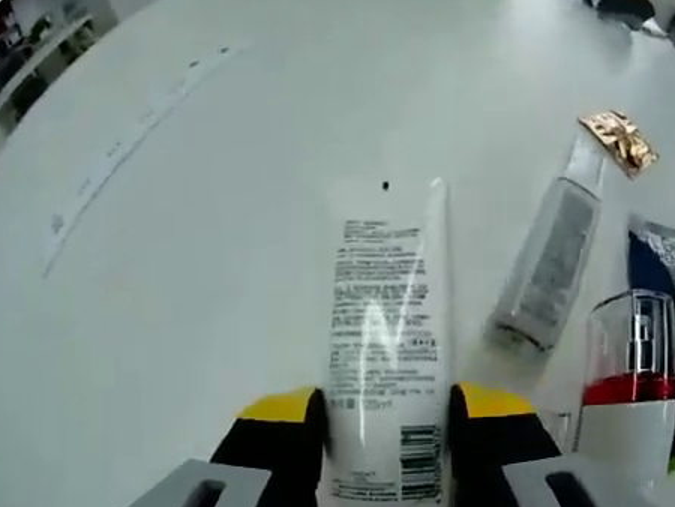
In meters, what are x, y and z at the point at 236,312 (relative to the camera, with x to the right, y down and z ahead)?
(-0.049, 0.028, 0.146)

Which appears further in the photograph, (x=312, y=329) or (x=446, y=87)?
(x=446, y=87)

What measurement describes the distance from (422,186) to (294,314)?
0.091m

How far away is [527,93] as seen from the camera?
0.190 meters

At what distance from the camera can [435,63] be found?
0.698 feet

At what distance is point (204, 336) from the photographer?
14.3cm

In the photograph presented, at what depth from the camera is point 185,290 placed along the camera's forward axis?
0.507 ft

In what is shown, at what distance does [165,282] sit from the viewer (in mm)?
158

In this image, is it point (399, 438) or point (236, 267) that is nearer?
point (399, 438)

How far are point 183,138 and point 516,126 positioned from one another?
23.8cm

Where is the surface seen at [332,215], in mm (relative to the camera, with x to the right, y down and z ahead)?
(-3, -19, 162)

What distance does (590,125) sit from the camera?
169 mm

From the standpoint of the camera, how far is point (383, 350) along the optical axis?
10.8cm

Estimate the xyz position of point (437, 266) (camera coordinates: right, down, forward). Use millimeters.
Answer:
(41, 5, 125)

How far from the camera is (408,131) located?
0.181 metres

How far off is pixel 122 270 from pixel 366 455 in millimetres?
172

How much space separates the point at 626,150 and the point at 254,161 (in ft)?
0.891

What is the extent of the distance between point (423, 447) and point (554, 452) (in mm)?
43

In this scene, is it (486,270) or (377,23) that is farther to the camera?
(377,23)

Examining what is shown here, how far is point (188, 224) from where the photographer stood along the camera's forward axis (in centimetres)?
17.2

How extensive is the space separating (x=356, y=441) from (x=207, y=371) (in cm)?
8.0

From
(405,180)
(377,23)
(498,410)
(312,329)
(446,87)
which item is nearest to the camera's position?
(498,410)

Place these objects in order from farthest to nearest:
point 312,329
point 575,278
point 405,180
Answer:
point 405,180 → point 312,329 → point 575,278
